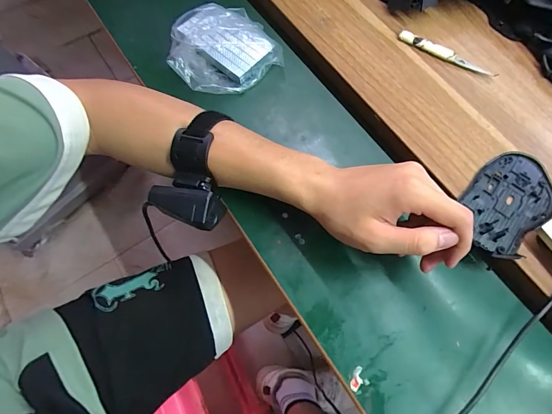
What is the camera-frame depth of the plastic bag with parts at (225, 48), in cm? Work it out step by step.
Edge pixels: (167, 57), (283, 57)
Real span parallel to the image plane ≈ 13.6 cm
Span in the image = 283 - 167 = 116 px
Focal length ≈ 340 px
Distance from the camera = focal length · real span / span in the image = 340 · 13.6 / 116 = 39.9 cm
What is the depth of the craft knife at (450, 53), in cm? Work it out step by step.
Edge pixels: (398, 33), (495, 76)
Real span parallel to the image plane ≈ 12.1 cm
Span in the image = √((495 - 398)² + (76 - 33)²) = 106 px
Distance from the camera = focal length · real span / span in the image = 340 · 12.1 / 106 = 38.8 cm
